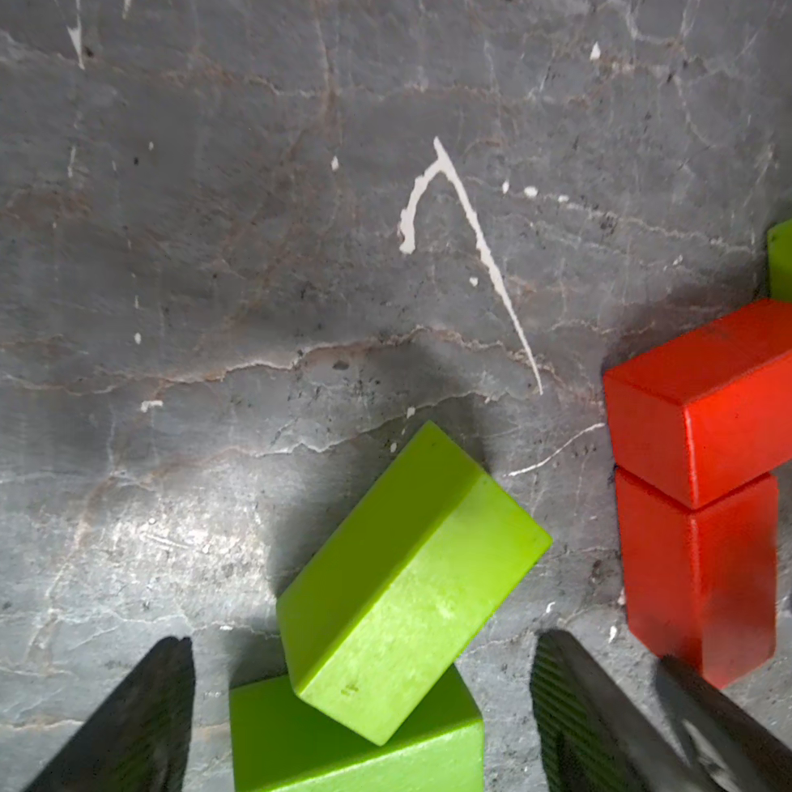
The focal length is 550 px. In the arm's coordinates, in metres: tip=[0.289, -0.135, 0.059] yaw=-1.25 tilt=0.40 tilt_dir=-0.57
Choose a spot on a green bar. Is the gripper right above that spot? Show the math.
Green bar: at (432, 549)
Spot straight below the gripper: (309, 547)
Offset right in the picture ~ 0.021 m
Offset up in the picture ~ 0.009 m
Picture right, in the arm's axes = (cos(yaw), sin(yaw)) = (cos(-1.25), sin(-1.25)) = (0.315, -0.949)
Picture up, in the arm's axes = (-sin(yaw), cos(yaw)) = (0.949, 0.315)
Move = offset right * picture right + offset up * picture up = 0.021 * (0.315, -0.949) + 0.009 * (0.949, 0.315) = (0.015, -0.017) m
Target = tip + move = (0.289, -0.135) + (0.015, -0.017) = (0.304, -0.152) m
Distance to move = sqrt(0.015**2 + (-0.017)**2) = 0.023 m
Lined up (within 0.02 m)? 0.023 >= 0.02, so no
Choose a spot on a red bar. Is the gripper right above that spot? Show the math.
Red bar: at (751, 387)
Spot straight below the gripper: (309, 547)
Offset right in the picture ~ 0.104 m
Offset up in the picture ~ 0.036 m
Picture right, in the arm's axes = (cos(yaw), sin(yaw)) = (cos(-1.25), sin(-1.25)) = (0.315, -0.949)
Picture up, in the arm's axes = (-sin(yaw), cos(yaw)) = (0.949, 0.315)
Move = offset right * picture right + offset up * picture up = 0.104 * (0.315, -0.949) + 0.036 * (0.949, 0.315) = (0.067, -0.087) m
Target = tip + move = (0.289, -0.135) + (0.067, -0.087) = (0.356, -0.222) m
Distance to move = sqrt(0.067**2 + (-0.087)**2) = 0.110 m
Lined up (within 0.02 m)? 0.110 >= 0.02, so no
